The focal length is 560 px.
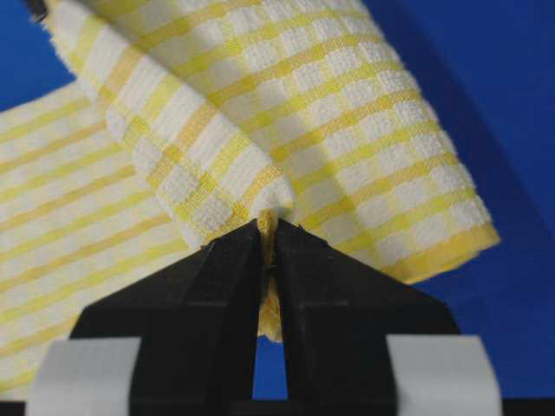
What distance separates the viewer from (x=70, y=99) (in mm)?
214

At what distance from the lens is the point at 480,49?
24.0 cm

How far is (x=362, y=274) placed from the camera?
9.5 cm

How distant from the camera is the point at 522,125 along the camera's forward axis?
0.745 ft

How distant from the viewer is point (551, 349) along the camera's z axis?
20.1 cm

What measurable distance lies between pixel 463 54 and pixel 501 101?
0.027 meters

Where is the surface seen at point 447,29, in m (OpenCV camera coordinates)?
(0.076, -0.082, 0.245)

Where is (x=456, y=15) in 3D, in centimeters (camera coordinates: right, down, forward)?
(8.0, -8.8, 24.7)

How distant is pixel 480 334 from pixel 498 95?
9.8 cm

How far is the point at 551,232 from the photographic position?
8.38 inches

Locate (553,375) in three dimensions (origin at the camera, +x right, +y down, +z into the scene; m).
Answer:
(0.098, 0.056, 0.197)

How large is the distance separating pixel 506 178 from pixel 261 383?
4.90 inches

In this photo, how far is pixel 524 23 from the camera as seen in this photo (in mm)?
240

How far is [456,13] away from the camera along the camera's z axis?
247 mm

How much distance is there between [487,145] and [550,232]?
42 mm

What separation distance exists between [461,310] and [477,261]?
2.0 centimetres

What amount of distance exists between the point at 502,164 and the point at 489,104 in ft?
0.089

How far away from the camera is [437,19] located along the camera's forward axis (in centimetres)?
24.8
